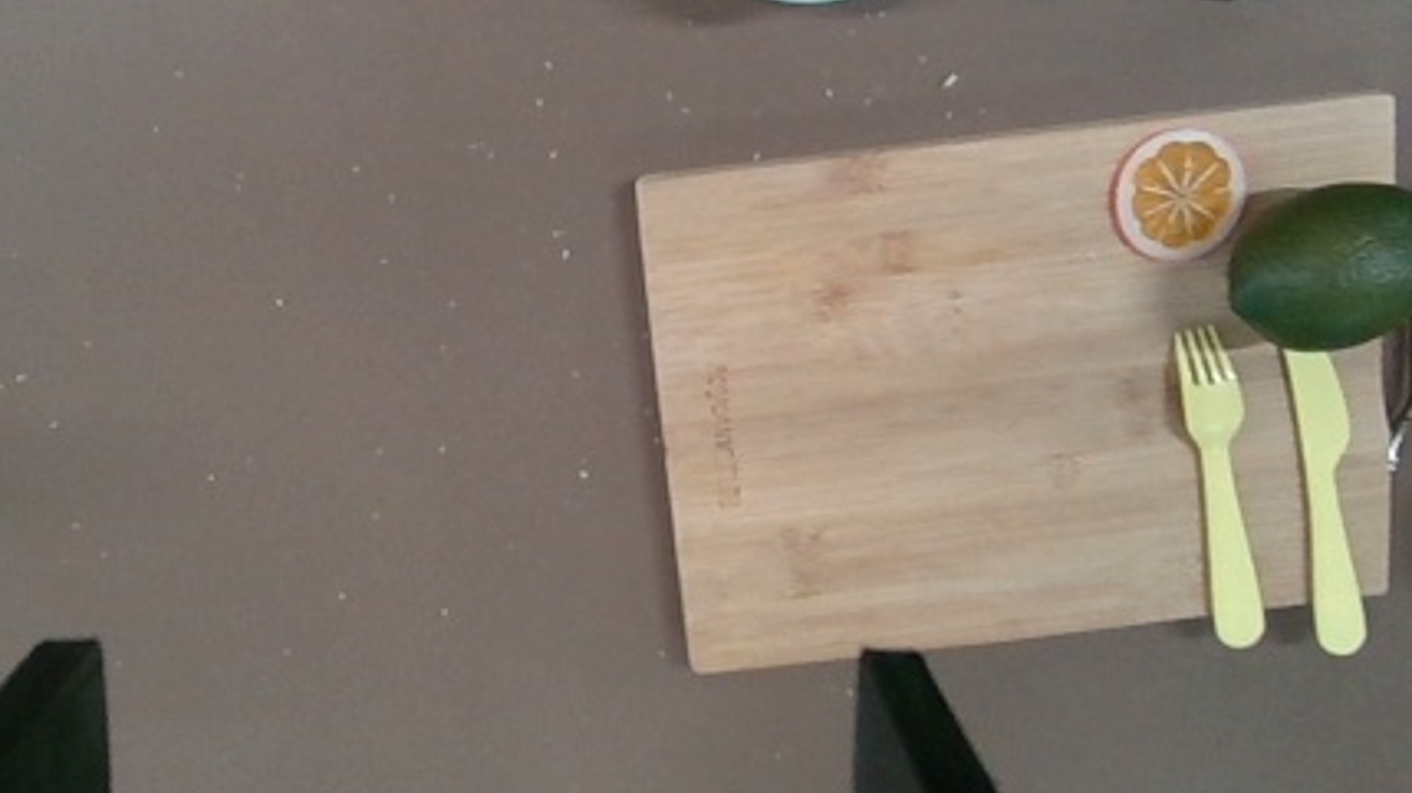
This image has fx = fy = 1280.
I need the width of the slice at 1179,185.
6 cm
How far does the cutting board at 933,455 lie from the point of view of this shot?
58 cm
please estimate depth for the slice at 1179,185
55 cm
